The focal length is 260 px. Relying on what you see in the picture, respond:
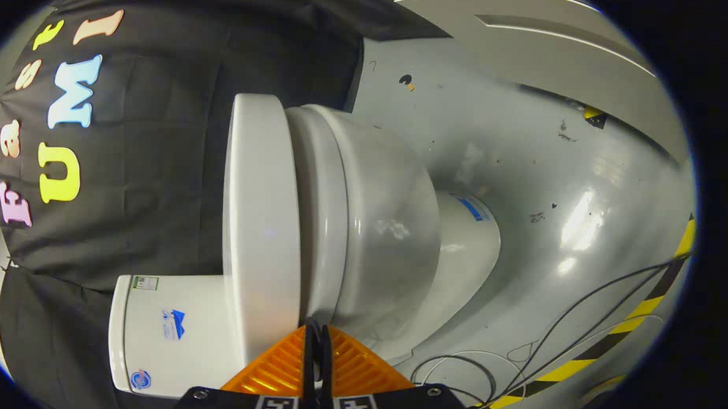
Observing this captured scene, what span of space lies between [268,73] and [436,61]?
61.8 cm

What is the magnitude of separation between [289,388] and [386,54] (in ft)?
3.258

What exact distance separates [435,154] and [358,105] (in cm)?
41.1

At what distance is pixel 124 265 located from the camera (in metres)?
0.813

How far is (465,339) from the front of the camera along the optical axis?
473mm

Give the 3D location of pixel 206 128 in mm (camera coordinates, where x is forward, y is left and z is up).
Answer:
(822, 586, 351)

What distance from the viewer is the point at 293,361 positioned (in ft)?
0.306

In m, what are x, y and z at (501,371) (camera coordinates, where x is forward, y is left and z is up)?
(0.359, -0.301, -0.371)

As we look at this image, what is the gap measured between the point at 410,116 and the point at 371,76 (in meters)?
0.288

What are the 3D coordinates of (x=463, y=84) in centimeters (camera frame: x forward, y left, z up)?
(56.2, -26.6, 35.2)

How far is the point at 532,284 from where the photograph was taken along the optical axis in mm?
398

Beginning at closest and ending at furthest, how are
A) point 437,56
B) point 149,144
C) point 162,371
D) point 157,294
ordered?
point 162,371, point 157,294, point 437,56, point 149,144

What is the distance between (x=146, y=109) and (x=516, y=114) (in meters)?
1.184

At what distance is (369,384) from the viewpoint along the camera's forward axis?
0.254 ft

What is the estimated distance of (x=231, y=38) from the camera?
2.273ft

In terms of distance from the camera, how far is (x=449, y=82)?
1.950ft

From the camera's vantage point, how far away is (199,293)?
0.431 meters

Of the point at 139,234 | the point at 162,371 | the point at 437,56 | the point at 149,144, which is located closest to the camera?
the point at 162,371

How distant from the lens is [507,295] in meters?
0.431

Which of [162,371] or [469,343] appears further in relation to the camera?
[469,343]

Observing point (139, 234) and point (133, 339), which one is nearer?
point (133, 339)

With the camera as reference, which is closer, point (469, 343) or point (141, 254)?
point (469, 343)

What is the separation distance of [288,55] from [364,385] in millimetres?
1107
